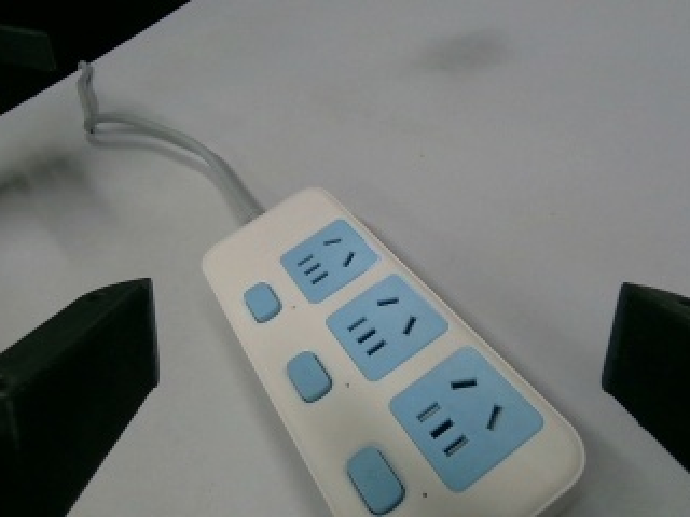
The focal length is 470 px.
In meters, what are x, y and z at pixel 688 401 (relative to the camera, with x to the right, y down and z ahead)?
(0.053, 0.022, 0.074)

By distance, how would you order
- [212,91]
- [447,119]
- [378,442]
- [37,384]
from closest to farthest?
[37,384], [378,442], [447,119], [212,91]

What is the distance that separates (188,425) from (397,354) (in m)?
0.102

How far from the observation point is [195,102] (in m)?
0.395

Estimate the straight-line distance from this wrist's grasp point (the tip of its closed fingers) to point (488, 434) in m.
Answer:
0.062

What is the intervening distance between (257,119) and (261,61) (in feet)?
0.310

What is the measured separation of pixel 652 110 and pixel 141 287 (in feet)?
0.844

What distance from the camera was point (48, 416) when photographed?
0.061 m

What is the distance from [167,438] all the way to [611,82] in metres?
0.289

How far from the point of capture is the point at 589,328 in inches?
7.02

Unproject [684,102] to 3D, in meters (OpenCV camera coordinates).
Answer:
(0.168, -0.078, 0.236)

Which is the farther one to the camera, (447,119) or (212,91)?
(212,91)

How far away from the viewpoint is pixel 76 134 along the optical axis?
0.421 metres

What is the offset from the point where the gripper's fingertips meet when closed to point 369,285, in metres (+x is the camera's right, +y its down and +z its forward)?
(0.004, 0.004, 0.070)

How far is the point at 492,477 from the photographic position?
0.426ft

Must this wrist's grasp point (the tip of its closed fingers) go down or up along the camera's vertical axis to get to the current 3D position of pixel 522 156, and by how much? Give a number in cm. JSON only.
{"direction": "up", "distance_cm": 5.9}

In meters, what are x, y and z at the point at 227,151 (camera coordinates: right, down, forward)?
(-0.083, -0.076, 0.329)

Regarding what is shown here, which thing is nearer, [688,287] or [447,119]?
[688,287]

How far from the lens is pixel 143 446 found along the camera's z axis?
19.9cm

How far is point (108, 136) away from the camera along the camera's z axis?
15.75 inches

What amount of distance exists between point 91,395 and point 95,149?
0.382 metres

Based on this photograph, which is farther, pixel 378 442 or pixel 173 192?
pixel 173 192

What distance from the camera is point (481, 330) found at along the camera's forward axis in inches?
7.49

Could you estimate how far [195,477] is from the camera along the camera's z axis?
18.4 cm

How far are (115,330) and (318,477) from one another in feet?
0.298

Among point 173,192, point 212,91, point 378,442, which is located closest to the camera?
point 378,442

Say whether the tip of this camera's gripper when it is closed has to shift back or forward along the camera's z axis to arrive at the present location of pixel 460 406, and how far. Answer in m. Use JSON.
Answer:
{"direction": "forward", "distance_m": 0.032}
